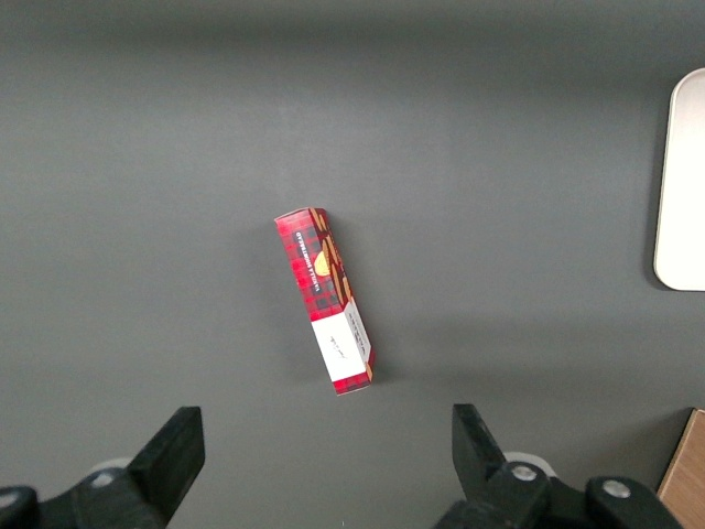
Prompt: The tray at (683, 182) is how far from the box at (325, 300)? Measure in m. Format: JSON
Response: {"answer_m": 0.463}

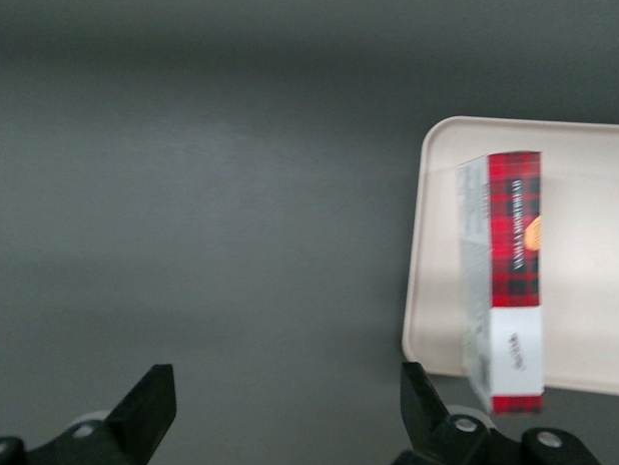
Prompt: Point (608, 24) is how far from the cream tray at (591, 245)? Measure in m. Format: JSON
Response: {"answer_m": 0.213}

